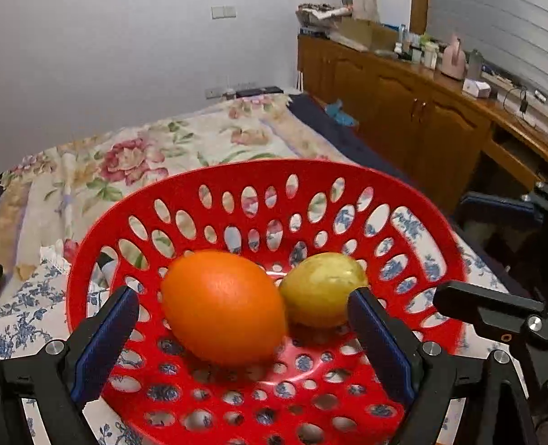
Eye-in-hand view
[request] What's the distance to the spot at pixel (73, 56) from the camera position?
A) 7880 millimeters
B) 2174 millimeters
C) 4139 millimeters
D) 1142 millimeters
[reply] D) 1142 millimeters
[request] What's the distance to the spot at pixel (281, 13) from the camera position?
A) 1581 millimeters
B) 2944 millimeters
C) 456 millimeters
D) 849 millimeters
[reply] A) 1581 millimeters
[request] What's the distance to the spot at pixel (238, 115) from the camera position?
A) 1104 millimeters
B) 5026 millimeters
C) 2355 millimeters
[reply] A) 1104 millimeters
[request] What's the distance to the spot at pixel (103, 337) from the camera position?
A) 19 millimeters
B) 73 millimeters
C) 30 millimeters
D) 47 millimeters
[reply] B) 73 millimeters
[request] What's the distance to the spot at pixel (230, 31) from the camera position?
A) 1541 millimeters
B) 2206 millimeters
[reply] A) 1541 millimeters
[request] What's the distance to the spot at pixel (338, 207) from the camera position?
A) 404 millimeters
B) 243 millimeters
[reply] B) 243 millimeters
